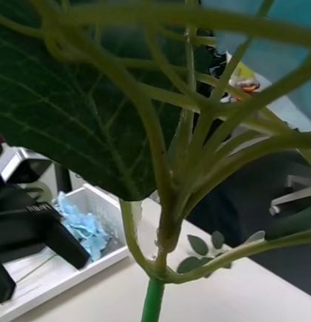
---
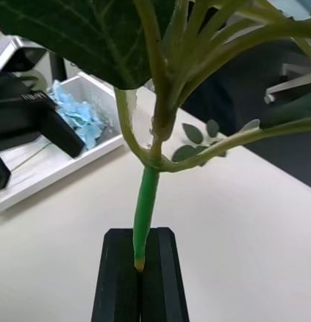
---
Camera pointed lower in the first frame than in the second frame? no
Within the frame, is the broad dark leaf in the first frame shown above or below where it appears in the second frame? below
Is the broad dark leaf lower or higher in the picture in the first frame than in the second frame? lower
